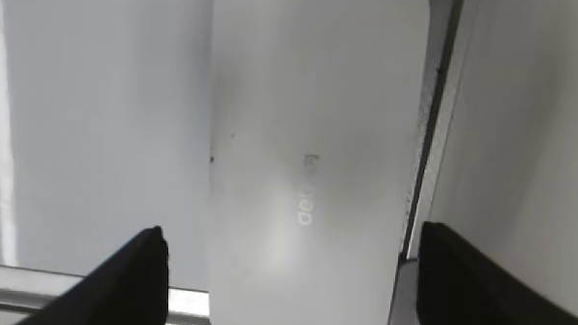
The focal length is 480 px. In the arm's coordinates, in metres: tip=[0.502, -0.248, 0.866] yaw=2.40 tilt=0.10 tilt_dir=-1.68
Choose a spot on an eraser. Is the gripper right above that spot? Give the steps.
Eraser: at (317, 145)
Spot straight below the gripper: (295, 191)
Gap right in the image ~ 0.007 m
Gap up in the image ~ 0.016 m
Image right, in the arm's axes = (cos(yaw), sin(yaw)) = (cos(2.40), sin(2.40)) = (-0.737, 0.675)
Image up, in the arm's axes = (-sin(yaw), cos(yaw)) = (-0.675, -0.737)
Move = gap right * image right + gap up * image up = 0.007 * (-0.737, 0.675) + 0.016 * (-0.675, -0.737) = (-0.016, -0.007) m
Goal = tip + move = (0.502, -0.248) + (-0.016, -0.007) = (0.486, -0.255) m
Length of the move = sqrt((-0.016)**2 + (-0.007)**2) = 0.017 m
Lined up (within 0.02 m)? 0.017 < 0.02, so yes
